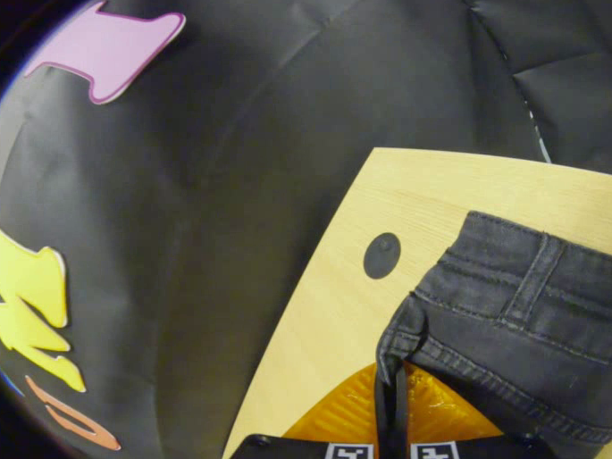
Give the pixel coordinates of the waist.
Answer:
(557,293)

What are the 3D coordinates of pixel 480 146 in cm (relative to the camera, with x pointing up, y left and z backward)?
(19.0, -32.1, -45.3)

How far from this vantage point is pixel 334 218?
1.430 ft

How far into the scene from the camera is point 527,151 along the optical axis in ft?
1.801

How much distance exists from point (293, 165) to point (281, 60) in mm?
194

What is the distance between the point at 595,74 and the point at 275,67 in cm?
66.8

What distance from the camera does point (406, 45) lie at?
14.85 inches

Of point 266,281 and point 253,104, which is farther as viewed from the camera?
point 266,281

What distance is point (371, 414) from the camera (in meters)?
0.084

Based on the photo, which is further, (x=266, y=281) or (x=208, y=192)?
(x=266, y=281)

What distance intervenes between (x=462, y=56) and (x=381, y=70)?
0.171 m

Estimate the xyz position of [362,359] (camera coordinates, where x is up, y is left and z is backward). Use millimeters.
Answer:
(-148, -50, -257)

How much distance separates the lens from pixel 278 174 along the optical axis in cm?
41.7

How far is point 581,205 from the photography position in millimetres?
126

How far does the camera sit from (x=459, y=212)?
0.745 feet

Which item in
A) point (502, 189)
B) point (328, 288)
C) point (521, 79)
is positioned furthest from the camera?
point (521, 79)

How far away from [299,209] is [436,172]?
0.223 m

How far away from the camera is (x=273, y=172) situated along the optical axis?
414 millimetres
